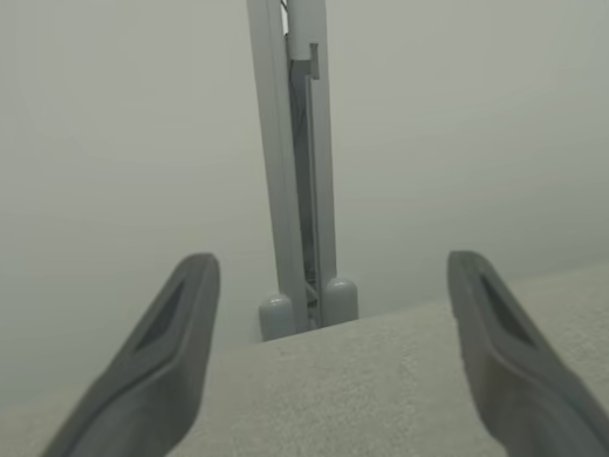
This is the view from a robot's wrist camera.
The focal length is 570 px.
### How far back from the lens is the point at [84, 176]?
21.3 inches.

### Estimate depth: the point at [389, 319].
14.5 inches.

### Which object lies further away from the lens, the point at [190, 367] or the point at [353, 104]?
The point at [353, 104].

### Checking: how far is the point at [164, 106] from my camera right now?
21.0 inches.

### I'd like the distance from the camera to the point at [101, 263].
22.7 inches.

